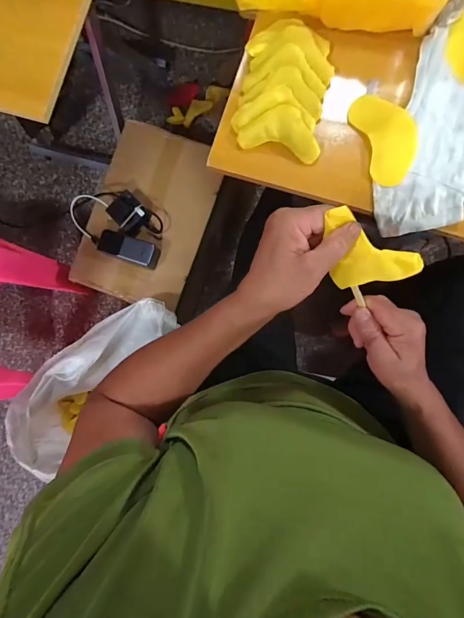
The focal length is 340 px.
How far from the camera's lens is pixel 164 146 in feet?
2.732

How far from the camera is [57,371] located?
2.270 feet

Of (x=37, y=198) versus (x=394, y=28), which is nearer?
(x=394, y=28)

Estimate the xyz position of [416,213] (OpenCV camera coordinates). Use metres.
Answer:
(0.234, -0.122, 0.432)

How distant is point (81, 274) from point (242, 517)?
2.497 feet

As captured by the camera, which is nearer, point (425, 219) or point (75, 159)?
point (425, 219)

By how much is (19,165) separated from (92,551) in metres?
1.214

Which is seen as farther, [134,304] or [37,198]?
[37,198]

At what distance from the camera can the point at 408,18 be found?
1.393 feet

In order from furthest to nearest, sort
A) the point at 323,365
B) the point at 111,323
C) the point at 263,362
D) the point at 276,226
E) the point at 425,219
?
1. the point at 323,365
2. the point at 111,323
3. the point at 263,362
4. the point at 425,219
5. the point at 276,226

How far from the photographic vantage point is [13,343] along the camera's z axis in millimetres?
1037

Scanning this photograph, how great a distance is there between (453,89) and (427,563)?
523mm

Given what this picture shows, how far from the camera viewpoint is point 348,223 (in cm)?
26.9

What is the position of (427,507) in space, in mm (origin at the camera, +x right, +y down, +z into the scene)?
(151, 153, 263)

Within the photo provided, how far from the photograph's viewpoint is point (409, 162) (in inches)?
17.13

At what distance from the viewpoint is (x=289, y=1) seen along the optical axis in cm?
44.6

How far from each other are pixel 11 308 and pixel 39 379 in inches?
19.27

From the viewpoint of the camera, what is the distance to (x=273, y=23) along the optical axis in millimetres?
468

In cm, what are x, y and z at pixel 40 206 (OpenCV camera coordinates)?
(-60.6, -32.4, 107.8)

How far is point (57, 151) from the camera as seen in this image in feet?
3.426

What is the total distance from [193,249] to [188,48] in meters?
0.681

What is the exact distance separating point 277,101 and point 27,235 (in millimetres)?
971

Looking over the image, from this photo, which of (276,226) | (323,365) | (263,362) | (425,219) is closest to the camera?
(276,226)
